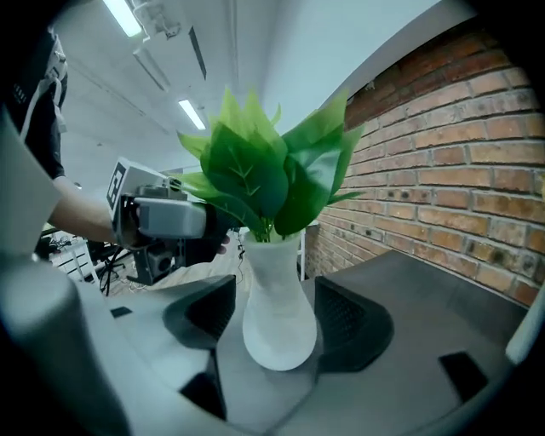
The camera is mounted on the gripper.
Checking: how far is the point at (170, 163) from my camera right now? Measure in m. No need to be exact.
3.38 metres
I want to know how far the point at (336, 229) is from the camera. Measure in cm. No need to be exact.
78 centimetres
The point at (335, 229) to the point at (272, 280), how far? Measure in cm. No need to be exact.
81 centimetres
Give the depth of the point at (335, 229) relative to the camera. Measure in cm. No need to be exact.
80 centimetres
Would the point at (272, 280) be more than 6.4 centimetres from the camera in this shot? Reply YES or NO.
YES
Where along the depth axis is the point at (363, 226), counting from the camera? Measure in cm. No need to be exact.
56 centimetres
